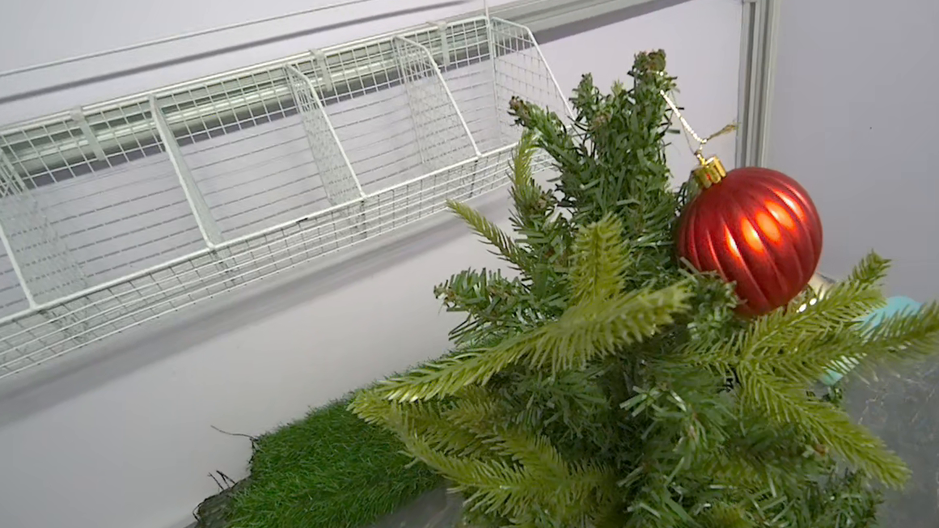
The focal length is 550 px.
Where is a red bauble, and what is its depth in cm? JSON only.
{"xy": [751, 234], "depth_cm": 20.6}
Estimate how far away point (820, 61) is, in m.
0.768
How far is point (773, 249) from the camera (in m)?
0.205
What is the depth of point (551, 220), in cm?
25.4
